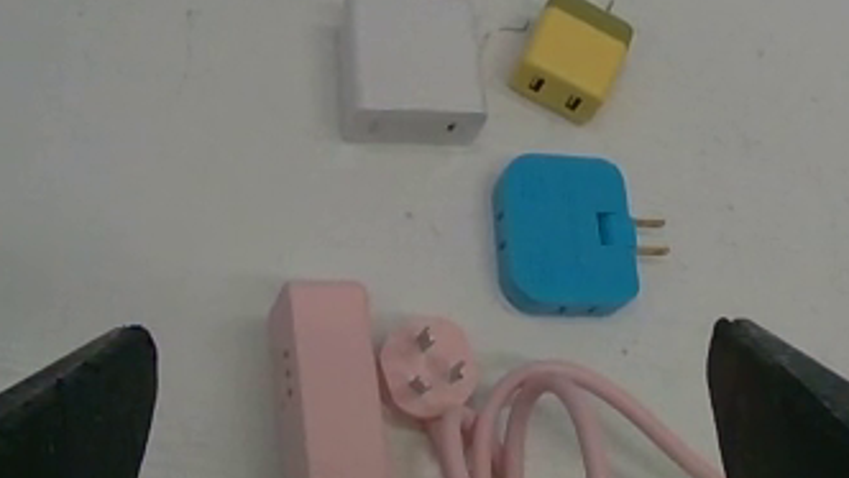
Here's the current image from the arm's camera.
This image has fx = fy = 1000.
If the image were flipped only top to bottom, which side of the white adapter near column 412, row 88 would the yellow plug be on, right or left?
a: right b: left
a
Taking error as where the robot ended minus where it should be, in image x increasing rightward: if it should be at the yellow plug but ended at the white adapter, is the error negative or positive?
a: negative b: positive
a
